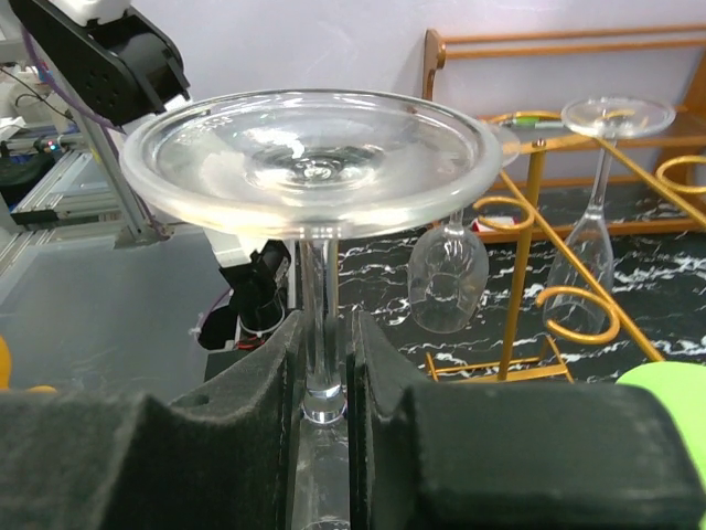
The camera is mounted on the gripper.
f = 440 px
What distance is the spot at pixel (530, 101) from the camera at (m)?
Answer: 0.766 m
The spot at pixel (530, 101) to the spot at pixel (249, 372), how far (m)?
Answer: 0.821 m
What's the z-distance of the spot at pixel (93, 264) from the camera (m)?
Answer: 0.793 m
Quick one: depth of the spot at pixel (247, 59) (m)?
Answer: 0.697 m
